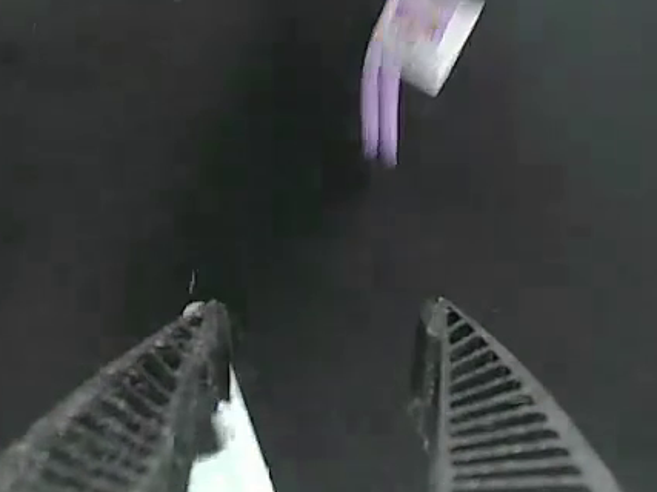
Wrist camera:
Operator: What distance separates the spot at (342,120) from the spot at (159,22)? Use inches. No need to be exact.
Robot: 3 inches
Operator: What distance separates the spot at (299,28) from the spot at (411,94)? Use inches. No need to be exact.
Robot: 2 inches
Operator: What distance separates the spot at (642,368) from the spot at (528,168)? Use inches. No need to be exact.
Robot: 4 inches
